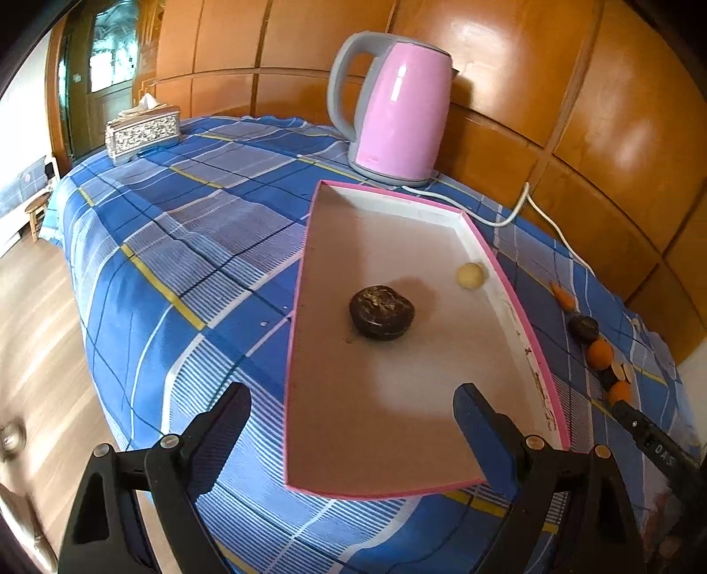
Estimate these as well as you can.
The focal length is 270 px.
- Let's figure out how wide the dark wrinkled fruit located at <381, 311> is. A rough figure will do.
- 43mm
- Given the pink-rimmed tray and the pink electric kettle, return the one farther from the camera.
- the pink electric kettle
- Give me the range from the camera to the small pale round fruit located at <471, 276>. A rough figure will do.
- 238mm
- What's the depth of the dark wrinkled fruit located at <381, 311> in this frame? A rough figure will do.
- 178mm
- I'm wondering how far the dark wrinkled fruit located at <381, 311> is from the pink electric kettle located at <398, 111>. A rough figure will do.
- 309mm
